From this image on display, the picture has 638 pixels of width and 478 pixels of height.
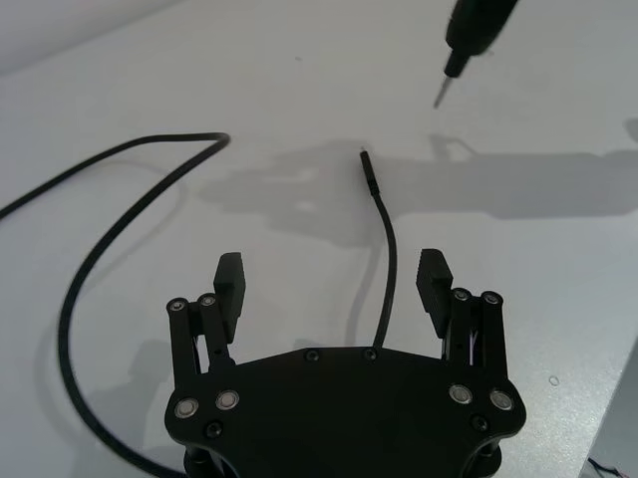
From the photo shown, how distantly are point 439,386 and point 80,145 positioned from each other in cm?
36.8

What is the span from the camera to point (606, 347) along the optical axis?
0.26m

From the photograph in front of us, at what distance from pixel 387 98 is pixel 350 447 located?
408mm

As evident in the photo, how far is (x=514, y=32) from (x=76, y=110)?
54.2cm

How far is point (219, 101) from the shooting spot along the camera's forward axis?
15.93 inches

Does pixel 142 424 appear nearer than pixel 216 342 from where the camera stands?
No

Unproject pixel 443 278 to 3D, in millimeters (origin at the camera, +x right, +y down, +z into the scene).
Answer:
(50, 18, 159)

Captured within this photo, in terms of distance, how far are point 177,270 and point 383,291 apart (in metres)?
0.15

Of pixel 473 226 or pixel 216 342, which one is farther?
pixel 473 226

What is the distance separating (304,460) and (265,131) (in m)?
0.34

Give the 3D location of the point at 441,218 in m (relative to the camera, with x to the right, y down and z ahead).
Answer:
(0.101, -0.012, 0.330)

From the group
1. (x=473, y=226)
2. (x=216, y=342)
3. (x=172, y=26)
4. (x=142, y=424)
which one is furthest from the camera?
(x=172, y=26)

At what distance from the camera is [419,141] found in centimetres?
39.6

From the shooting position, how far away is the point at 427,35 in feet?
1.72

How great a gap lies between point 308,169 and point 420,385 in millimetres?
273

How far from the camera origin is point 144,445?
202 mm

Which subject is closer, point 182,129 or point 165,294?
point 165,294

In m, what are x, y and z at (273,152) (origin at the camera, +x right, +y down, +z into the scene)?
(-0.044, -0.075, 0.367)

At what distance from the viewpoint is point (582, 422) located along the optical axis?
22.4 cm

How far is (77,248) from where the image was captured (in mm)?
288

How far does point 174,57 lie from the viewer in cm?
44.8

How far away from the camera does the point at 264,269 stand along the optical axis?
0.925 ft

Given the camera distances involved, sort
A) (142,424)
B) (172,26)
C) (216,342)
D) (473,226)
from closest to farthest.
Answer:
1. (216,342)
2. (142,424)
3. (473,226)
4. (172,26)
